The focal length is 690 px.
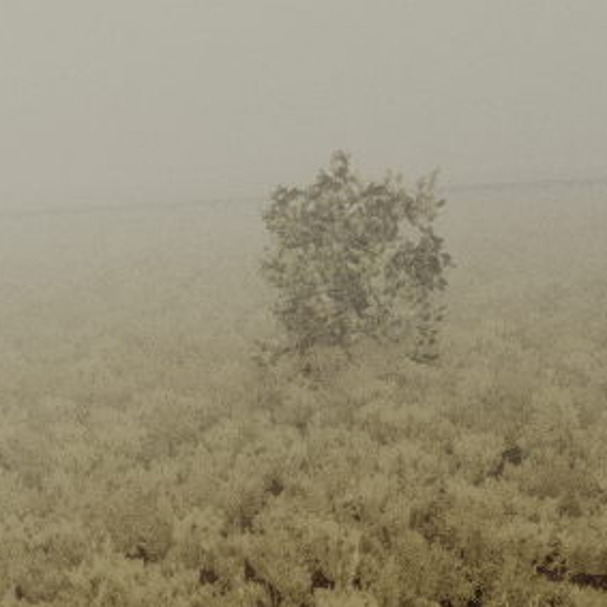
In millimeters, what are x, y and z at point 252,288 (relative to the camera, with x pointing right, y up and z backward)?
(-1315, 245, -17390)

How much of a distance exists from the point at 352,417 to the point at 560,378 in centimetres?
333

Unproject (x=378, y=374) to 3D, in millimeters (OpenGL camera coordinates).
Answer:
(1099, -1115, -10285)

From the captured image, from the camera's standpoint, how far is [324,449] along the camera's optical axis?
8.16m

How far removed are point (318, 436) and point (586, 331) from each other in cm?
619

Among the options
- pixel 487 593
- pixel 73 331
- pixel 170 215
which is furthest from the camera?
pixel 170 215

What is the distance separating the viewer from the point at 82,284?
18.8 meters

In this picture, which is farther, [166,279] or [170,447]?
[166,279]

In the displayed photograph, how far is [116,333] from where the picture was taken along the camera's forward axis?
12.4 meters

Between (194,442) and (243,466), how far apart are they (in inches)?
47.2

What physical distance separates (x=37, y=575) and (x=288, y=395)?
4835mm

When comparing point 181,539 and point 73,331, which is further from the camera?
point 73,331

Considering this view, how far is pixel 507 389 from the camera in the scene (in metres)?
9.72

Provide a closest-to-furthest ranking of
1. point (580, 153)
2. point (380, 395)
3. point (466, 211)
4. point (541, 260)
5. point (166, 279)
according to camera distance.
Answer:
point (380, 395)
point (166, 279)
point (541, 260)
point (466, 211)
point (580, 153)

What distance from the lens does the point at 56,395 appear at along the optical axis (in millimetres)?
9963

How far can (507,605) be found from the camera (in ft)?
16.7

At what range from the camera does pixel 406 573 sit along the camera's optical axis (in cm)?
533

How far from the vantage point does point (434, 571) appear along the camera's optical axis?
18.0ft

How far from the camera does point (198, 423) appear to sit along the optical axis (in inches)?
356

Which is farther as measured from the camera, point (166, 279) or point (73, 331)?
point (166, 279)

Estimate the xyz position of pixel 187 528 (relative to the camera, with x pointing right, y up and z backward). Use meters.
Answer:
(-1.10, -2.14, -6.17)

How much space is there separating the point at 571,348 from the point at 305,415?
453 centimetres
